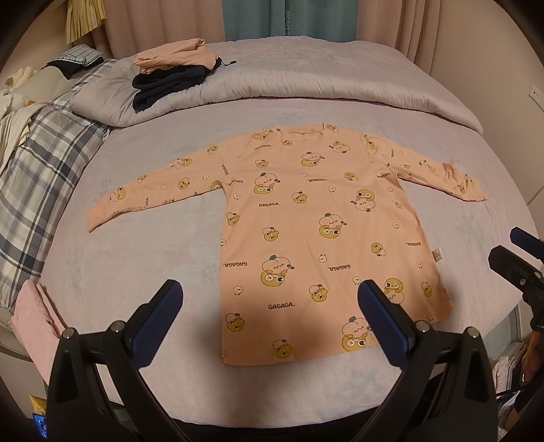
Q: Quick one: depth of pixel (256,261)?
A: 0.261 m
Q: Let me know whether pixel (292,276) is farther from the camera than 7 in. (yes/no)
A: Yes
